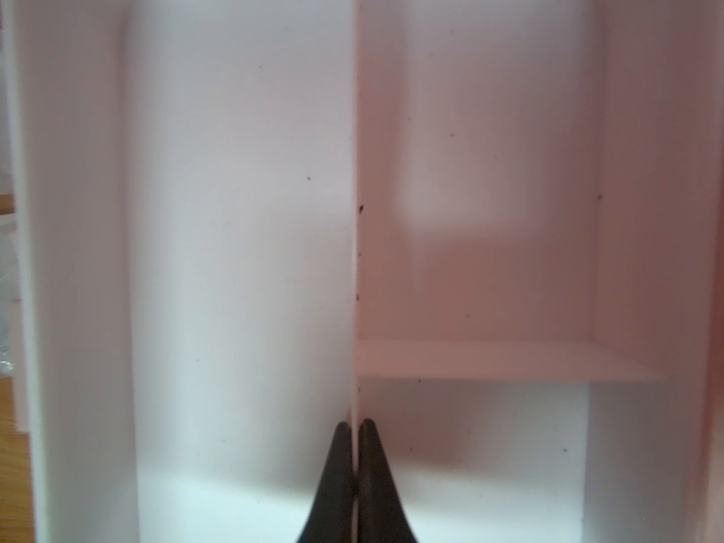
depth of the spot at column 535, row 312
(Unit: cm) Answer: 10.2 centimeters
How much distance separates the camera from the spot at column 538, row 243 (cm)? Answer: 9.7 centimeters
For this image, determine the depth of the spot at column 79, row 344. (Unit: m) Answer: 0.085 meters
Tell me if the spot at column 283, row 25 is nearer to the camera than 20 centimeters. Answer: Yes
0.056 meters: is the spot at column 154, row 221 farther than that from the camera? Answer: Yes
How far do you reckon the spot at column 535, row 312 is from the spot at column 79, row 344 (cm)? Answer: 13.8 centimeters
